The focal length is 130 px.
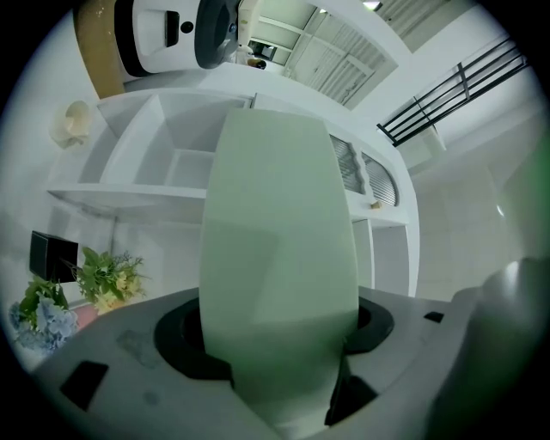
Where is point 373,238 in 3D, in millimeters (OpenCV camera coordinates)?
(447, 94, 511)

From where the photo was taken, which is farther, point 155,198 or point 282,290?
point 155,198

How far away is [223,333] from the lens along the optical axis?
0.05 m

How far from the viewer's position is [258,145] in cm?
9.4

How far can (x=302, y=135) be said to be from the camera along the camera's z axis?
9.9cm

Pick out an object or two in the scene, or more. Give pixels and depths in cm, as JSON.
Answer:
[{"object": "pale green box", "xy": [279, 250], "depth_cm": 7.2}]

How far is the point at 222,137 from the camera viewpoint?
0.312 feet

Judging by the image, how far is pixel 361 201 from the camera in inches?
10.77

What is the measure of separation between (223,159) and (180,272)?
1.261 ft

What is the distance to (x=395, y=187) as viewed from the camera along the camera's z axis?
40.7 cm

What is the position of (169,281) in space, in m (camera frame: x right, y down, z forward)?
(-0.310, 0.185, 0.293)

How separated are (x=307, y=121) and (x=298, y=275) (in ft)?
0.42

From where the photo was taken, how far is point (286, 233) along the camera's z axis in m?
0.07

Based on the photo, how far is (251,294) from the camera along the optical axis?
0.207ft

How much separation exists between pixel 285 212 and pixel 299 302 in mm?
53

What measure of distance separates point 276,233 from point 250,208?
0.02 meters

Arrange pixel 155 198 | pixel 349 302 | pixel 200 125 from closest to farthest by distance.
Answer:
pixel 349 302 → pixel 155 198 → pixel 200 125

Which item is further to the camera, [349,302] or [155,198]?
[155,198]
